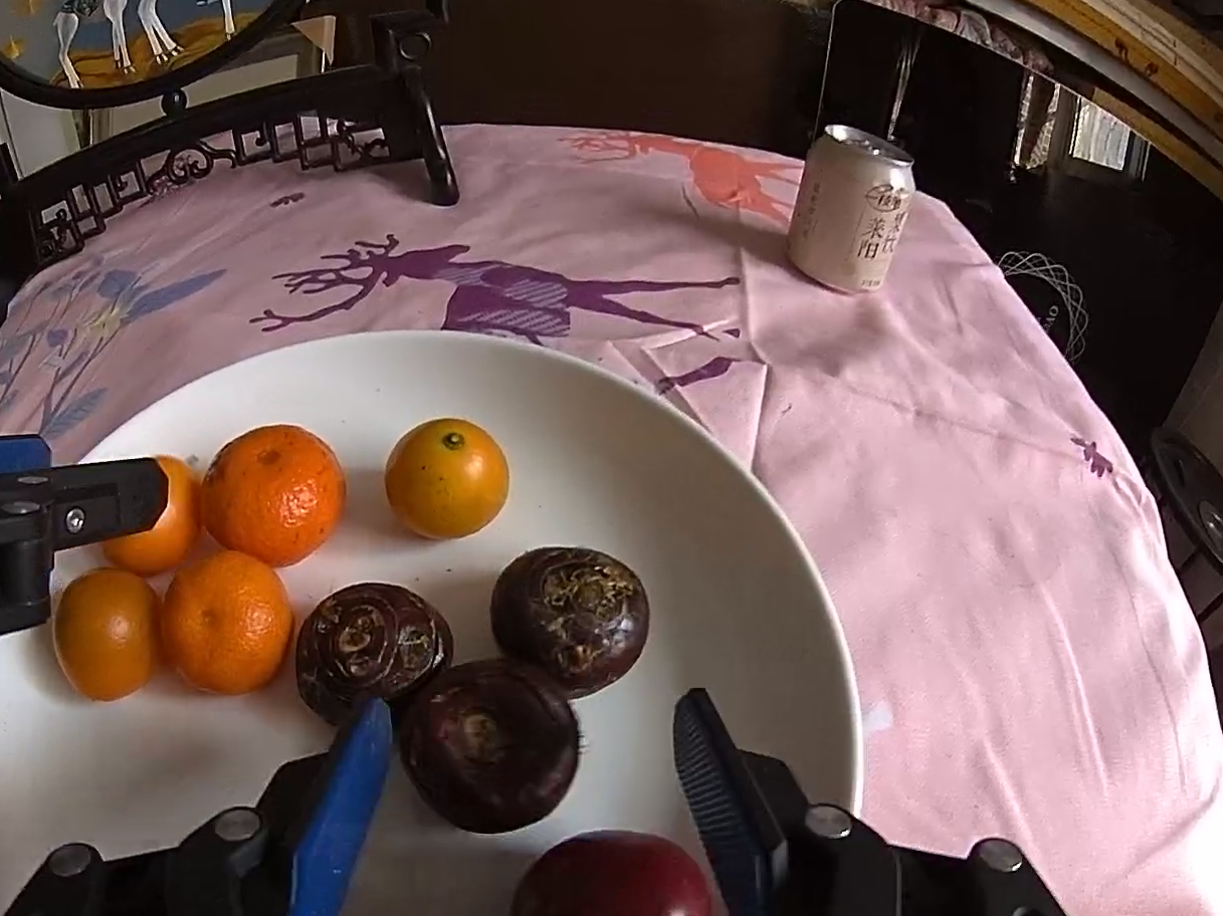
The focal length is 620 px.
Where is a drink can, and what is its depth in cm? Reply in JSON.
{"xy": [854, 197], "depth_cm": 25.5}
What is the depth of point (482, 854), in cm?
13.6
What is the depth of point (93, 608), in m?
0.136
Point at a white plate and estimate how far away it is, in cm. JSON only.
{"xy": [614, 469], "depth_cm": 18.9}
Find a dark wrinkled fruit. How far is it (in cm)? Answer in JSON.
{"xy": [564, 610], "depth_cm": 14.9}
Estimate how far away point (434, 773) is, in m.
0.130
